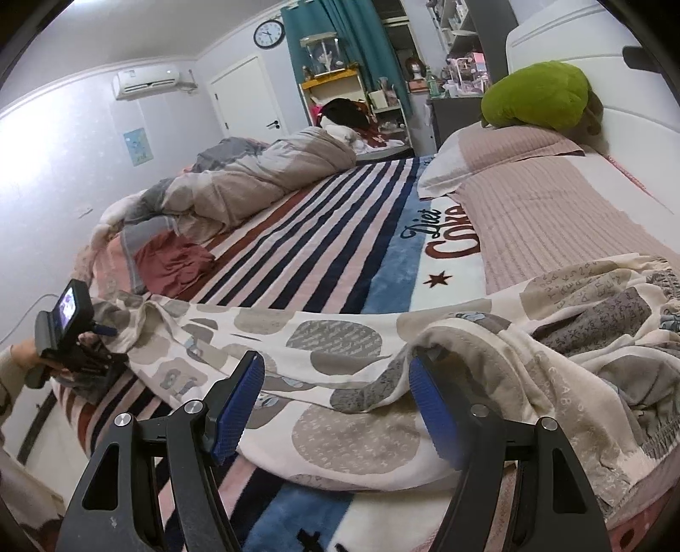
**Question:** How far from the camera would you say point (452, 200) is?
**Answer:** 56.0 cm

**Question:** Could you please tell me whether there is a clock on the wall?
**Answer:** Yes, there is.

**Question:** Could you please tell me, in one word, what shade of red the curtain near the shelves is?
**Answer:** Teal

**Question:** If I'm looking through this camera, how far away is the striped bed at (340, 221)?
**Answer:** 64.5 cm

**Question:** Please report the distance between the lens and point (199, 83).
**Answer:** 239.1 cm

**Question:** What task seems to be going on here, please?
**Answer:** Handheld grippers seem to be being used to spread or fold a patterned blanket on a bed.

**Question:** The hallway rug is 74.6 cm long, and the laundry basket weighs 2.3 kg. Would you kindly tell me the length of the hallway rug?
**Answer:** 74.6 cm

